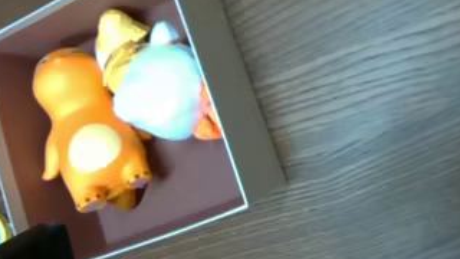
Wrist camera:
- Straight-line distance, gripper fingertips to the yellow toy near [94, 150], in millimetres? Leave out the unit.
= 314
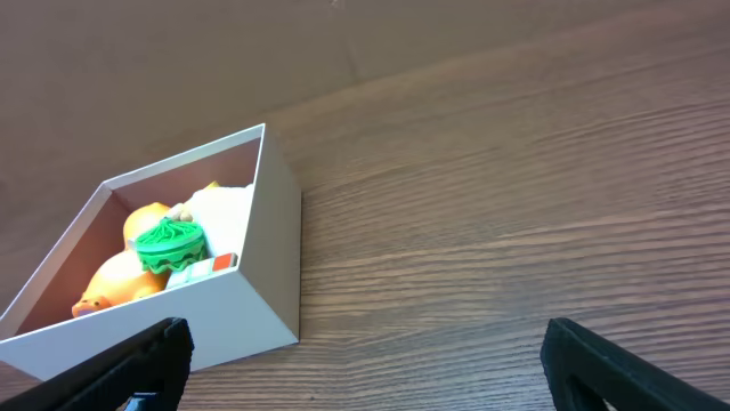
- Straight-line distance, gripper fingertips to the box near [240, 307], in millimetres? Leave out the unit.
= 173
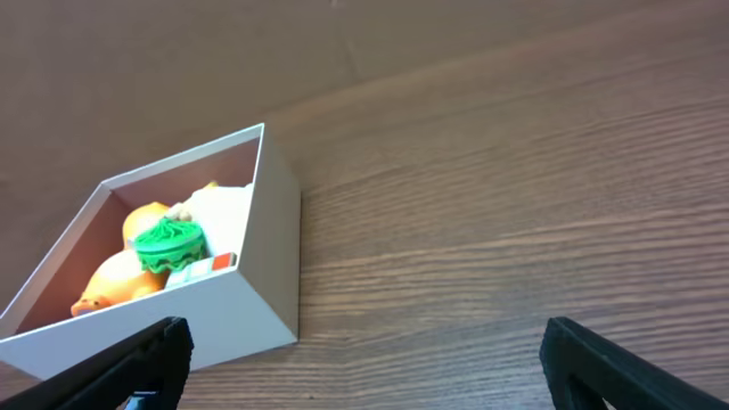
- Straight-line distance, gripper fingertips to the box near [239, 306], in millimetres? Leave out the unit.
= 173
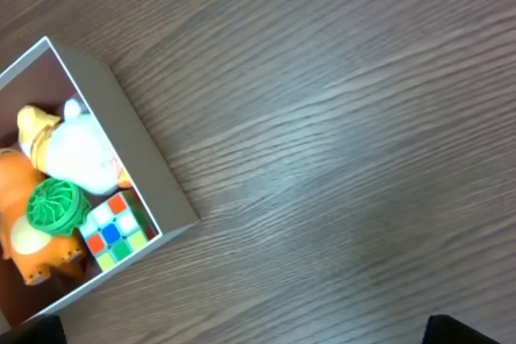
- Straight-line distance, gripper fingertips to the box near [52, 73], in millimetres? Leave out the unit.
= 341
